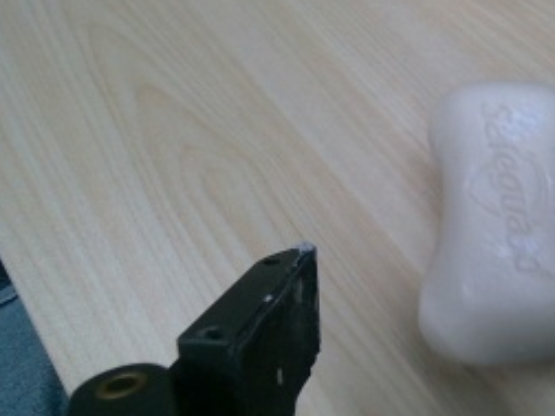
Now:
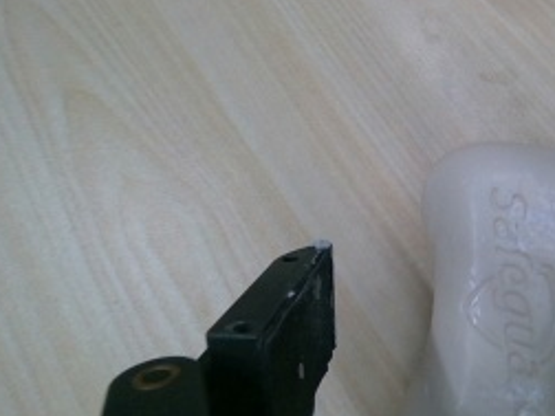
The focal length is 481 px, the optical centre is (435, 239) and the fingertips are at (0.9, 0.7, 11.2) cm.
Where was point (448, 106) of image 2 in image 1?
[444, 75]
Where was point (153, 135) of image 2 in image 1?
[206, 113]
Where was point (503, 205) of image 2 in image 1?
[491, 114]
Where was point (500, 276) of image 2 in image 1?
[494, 164]
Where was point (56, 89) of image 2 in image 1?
[128, 85]
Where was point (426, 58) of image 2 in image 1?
[423, 42]
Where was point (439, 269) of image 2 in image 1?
[444, 170]
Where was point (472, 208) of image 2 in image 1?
[467, 118]
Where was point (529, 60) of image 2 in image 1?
[508, 37]
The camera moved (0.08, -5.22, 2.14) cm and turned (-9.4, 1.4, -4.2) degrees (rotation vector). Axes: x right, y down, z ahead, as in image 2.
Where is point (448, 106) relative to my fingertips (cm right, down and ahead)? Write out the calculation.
Match in image 1: (444, 75)
Lens distortion: small
Corrected for the turn = (444, 75) rotated by (9.4, -1.4, 4.2) degrees = (448, -18)
Shift in y = -18 - 106 = -124 px
Pixels from centre = -18 - 239 = -257 px
Depth = (focal length × move down - pixels from centre × move ahead) / shift = (481 × (-5.22) - (-257) × 2.14) / (-124) = (-2510.82 - (-549.98)) / (-124) = -1960.84 / (-124) = 15.8 cm
Right of the camera = (x - centre x) × depth / focal length = (448 - 435) × 15.8 / 481 = 0.4 cm
Down from the camera = (y - centre y) × depth / focal length = (106 - 239) × 15.8 / 481 = -4.4 cm
Offset = (right, down, depth) - fingertips = (0.4, -4.4, 15.8) - (0.9, 0.7, 11.2) = (-0.5, -5.1, 4.6) cm
Between the fingers? no
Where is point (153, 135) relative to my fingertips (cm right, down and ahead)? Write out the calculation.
Match in image 1: (206, 113)
Lens distortion: small
Corrected for the turn = (206, 113) rotated by (9.4, -1.4, 4.2) degrees = (190, 3)
Shift in y = 3 - 135 = -132 px
Pixels from centre = 3 - 239 = -236 px
Depth = (focal length × move down - pixels from centre × move ahead) / shift = (481 × (-5.22) - (-236) × 2.14) / (-132) = (-2510.82 - (-505.04)) / (-132) = -2005.78 / (-132) = 15.2 cm
Right of the camera = (x - centre x) × depth / focal length = (153 - 435) × 15.2 / 481 = -8.9 cm
Down from the camera = (y - centre y) × depth / focal length = (135 - 239) × 15.2 / 481 = -3.3 cm
Offset = (right, down, depth) - fingertips = (-8.9, -3.3, 15.2) - (0.9, 0.7, 11.2) = (-9.8, -4.0, 4.0) cm
Between the fingers? no
